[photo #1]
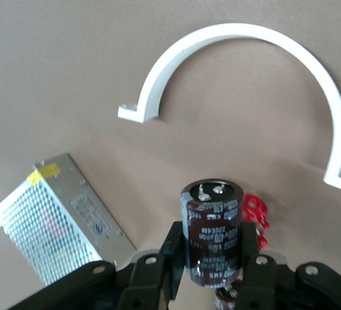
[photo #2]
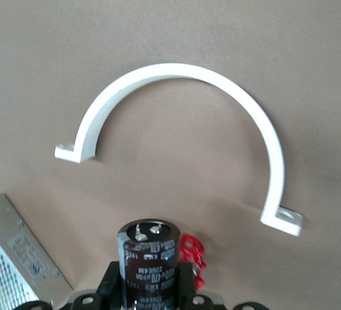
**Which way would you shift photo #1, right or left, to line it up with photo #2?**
left

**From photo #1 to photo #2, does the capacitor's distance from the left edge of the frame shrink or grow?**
shrink

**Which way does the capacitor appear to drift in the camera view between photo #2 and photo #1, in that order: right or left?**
right

